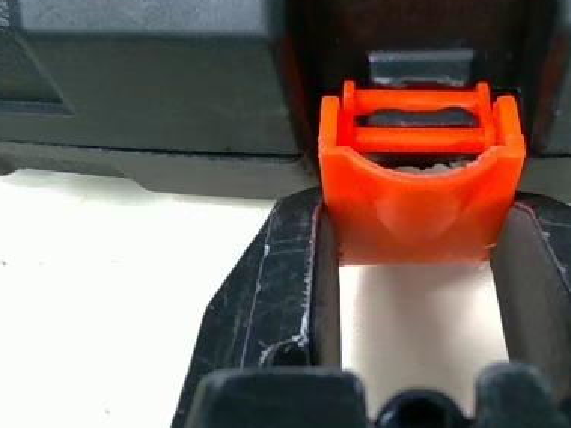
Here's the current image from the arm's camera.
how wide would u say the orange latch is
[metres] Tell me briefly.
It's about 0.030 metres across.
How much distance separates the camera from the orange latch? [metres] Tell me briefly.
I'd estimate 0.087 metres.
